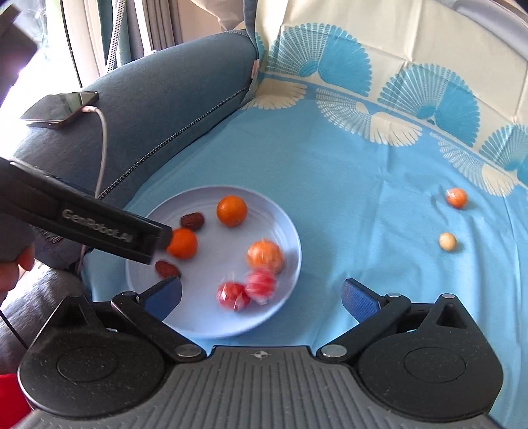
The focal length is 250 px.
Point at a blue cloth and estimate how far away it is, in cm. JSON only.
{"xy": [367, 207], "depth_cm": 34.4}
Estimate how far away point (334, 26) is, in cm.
42.9
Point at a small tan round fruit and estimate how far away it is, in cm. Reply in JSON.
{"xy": [448, 242], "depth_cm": 28.1}
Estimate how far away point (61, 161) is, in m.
0.224
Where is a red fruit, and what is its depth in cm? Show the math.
Location: (231, 295)
Opposite edges: (226, 282), (239, 310)
Size in pixels = sqrt((239 - 226)^2 + (310 - 282)^2) = 31 px
Actual size ≈ 3.1 cm
Distance from the camera = focal length * actual size / size in pixels = 250 * 3.1 / 31 = 25.0 cm
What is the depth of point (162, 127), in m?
0.363
